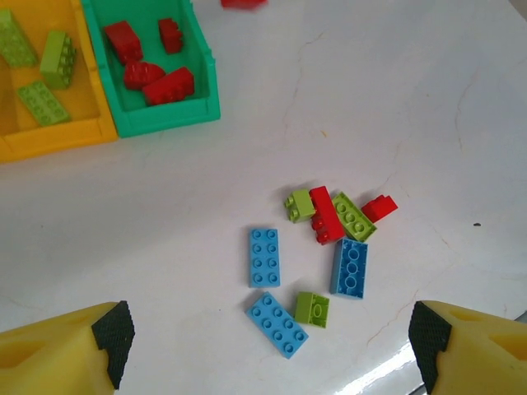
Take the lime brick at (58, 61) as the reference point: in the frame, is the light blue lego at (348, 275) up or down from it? Down
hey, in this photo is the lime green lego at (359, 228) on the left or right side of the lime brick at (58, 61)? Right
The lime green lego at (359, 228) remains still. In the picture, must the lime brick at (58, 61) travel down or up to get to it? Down
